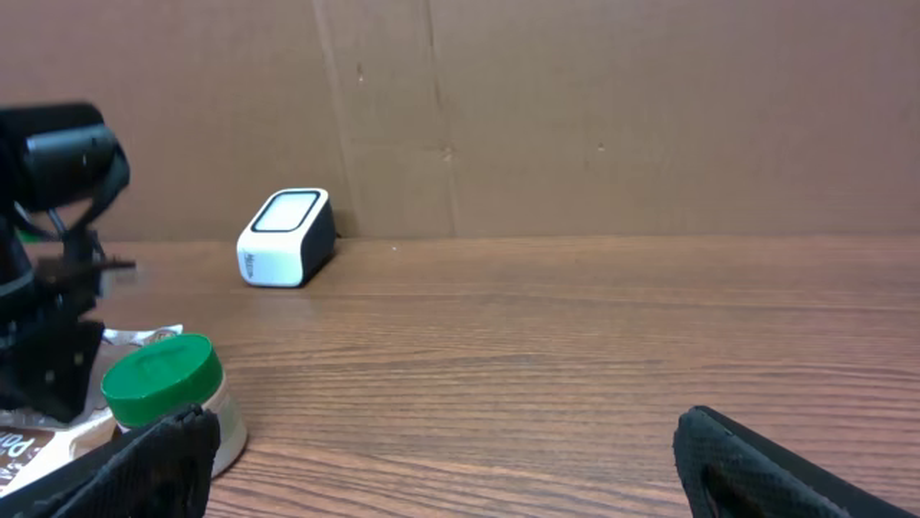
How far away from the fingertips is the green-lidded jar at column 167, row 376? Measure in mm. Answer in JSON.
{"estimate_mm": 273}

